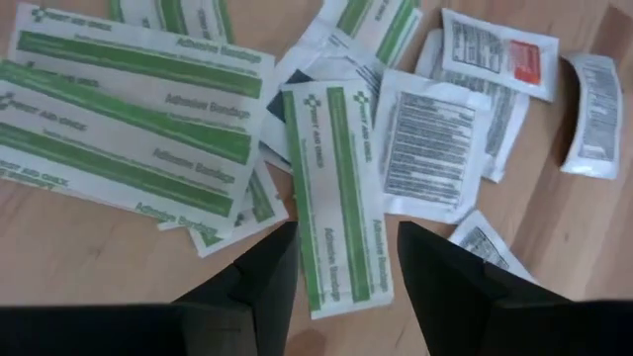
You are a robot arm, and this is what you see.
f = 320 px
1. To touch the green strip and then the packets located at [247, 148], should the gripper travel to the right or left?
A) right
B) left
B
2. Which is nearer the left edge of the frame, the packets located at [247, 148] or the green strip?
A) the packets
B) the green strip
A
